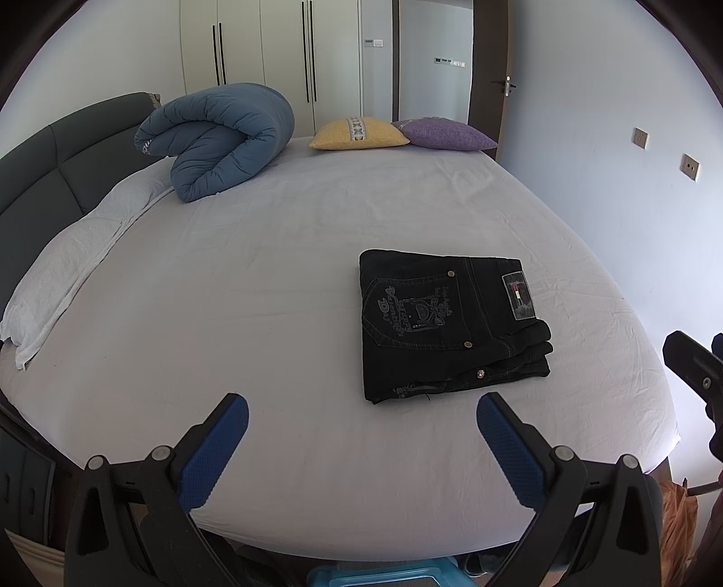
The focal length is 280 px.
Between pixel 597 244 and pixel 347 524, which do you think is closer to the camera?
pixel 347 524

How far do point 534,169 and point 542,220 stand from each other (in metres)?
1.607

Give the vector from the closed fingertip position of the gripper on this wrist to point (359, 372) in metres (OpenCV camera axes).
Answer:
(-0.003, 0.041, 0.188)

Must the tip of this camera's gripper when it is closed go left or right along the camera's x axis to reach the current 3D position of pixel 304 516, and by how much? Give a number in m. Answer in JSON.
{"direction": "left", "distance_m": 0.054}

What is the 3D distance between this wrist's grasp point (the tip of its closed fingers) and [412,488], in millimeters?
171

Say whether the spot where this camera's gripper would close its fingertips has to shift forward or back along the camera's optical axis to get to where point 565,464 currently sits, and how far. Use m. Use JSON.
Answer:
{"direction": "back", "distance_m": 0.073}

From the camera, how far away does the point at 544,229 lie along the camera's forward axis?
0.524 meters

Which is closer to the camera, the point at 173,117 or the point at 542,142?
the point at 173,117

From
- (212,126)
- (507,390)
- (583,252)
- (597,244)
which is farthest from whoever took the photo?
(597,244)

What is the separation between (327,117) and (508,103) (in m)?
1.552

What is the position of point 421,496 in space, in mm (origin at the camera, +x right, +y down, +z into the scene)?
(56, 178, 214)

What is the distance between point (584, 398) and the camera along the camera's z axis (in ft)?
0.848

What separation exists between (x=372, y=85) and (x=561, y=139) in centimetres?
176.7

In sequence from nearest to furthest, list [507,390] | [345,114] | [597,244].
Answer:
[507,390], [597,244], [345,114]

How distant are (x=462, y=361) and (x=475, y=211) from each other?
0.425 m

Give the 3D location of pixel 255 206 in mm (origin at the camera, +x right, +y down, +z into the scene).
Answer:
(-276, -261, 645)

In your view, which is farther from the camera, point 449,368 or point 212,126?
point 212,126

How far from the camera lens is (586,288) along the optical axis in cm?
39.6

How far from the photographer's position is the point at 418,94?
2.318 metres

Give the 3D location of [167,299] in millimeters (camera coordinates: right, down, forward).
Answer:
(-352, -15, 413)

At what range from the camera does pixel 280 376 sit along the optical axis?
1.034ft

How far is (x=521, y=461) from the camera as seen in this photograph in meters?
0.071

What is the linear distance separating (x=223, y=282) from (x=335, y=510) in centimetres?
39.0

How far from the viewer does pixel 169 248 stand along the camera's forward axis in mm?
539

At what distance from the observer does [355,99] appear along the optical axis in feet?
6.251

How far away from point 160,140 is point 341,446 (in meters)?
1.087

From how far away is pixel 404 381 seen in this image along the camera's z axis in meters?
0.285
